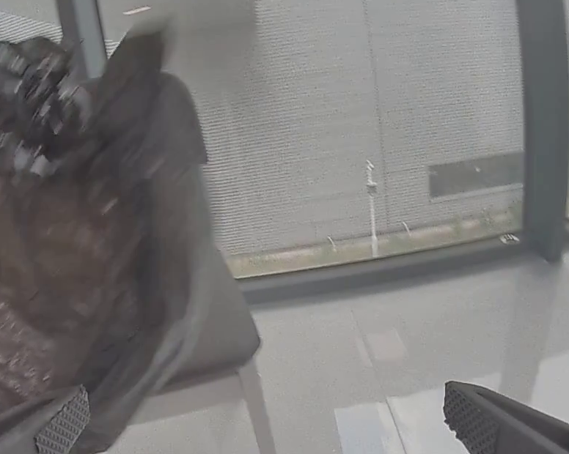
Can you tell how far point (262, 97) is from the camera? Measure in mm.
1188mm, roughly.

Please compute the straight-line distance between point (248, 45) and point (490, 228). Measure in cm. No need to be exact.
Looks like 113cm.

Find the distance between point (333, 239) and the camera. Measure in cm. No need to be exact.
It's 139cm away.

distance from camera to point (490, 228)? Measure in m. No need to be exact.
Estimated at 1.41m.

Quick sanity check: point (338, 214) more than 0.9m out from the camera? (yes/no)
Yes

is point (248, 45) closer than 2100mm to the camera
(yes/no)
Yes

